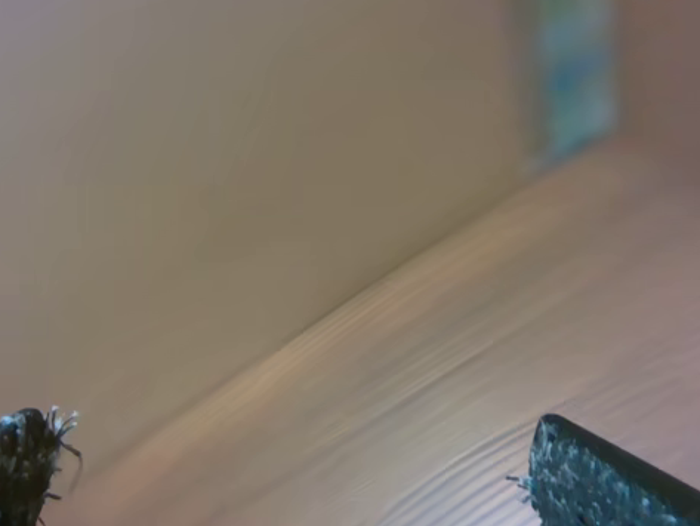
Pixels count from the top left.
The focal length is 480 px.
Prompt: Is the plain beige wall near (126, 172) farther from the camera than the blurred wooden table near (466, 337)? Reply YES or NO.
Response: NO

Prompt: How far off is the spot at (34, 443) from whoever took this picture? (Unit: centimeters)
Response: 7.8 centimeters

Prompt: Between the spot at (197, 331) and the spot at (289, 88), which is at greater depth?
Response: the spot at (197, 331)

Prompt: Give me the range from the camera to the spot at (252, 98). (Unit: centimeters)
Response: 45.3 centimeters

